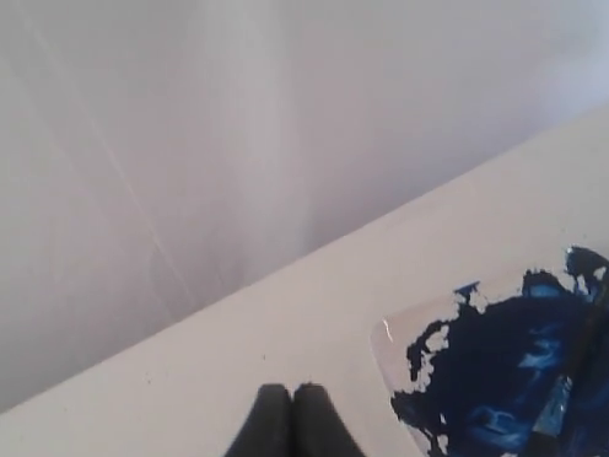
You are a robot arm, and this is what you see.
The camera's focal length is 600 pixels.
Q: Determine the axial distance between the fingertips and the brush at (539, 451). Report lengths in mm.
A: Around 275 mm.
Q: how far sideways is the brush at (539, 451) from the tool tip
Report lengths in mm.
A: 188 mm to the right.
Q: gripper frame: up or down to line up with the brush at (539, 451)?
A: Down.
